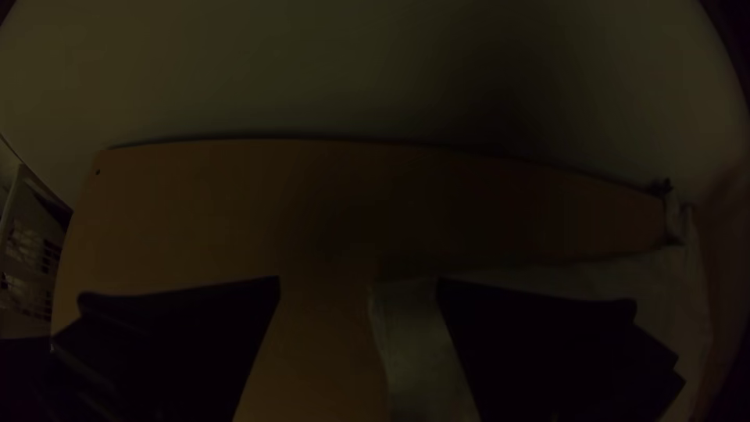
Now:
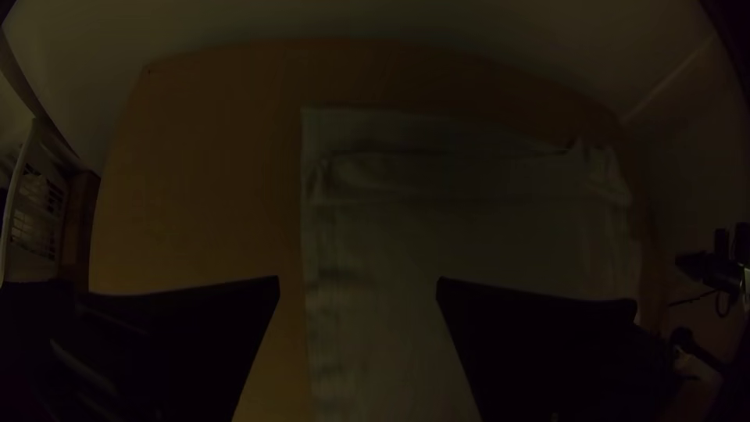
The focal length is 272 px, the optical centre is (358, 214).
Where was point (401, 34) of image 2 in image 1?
[543, 140]
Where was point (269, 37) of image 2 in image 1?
[293, 122]
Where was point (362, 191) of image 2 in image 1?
out of view
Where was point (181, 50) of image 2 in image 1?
[144, 132]
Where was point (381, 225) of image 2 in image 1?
out of view
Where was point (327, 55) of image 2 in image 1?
[417, 207]
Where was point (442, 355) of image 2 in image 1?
out of view
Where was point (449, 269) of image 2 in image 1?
out of view
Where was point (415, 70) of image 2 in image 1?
[573, 247]
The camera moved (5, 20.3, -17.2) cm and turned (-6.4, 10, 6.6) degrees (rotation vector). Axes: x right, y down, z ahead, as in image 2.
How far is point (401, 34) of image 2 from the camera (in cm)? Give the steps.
Same point in image 1: (543, 140)
Lens distortion: too large to triangulate
Depth ≈ 38.9 cm
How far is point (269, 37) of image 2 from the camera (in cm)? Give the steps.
Same point in image 1: (293, 122)
Lens distortion: too large to triangulate
Depth ≈ 35.3 cm
